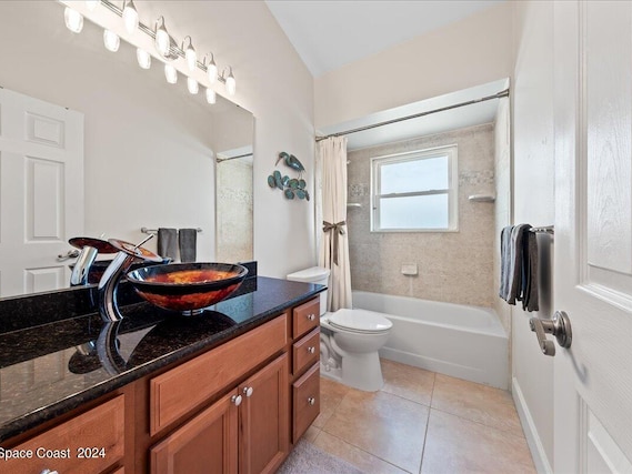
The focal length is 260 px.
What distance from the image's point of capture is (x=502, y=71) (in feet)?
5.97

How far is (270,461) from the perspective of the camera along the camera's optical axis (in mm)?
1047

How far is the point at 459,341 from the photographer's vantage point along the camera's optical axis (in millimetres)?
1995

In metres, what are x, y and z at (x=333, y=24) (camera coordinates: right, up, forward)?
(0.14, 1.72, 2.09)

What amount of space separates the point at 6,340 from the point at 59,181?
1.68 feet

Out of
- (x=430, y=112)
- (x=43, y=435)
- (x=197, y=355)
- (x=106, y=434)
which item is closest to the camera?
(x=43, y=435)

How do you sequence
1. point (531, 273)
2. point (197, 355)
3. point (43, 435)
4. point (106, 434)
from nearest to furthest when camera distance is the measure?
point (43, 435) → point (106, 434) → point (197, 355) → point (531, 273)

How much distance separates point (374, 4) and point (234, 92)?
1.25 metres

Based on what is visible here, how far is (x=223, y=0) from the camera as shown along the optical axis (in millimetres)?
1615

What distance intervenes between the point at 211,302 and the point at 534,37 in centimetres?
190

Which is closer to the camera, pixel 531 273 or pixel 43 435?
pixel 43 435

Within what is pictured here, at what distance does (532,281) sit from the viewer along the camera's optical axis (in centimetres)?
119

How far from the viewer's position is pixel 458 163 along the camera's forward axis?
262 cm

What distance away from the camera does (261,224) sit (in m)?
1.91

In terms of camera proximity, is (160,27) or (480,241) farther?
(480,241)

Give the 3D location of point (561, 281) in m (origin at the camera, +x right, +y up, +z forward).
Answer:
(0.58, -0.11, 0.63)

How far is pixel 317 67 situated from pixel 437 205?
1.85 meters

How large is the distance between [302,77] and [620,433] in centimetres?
280

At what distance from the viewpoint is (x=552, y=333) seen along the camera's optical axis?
1.98 ft

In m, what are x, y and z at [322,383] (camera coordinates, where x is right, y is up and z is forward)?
(0.04, -1.11, 1.95)

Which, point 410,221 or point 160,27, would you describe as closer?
point 160,27

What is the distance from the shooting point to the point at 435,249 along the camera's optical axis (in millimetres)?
2717

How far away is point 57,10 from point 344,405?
2373mm
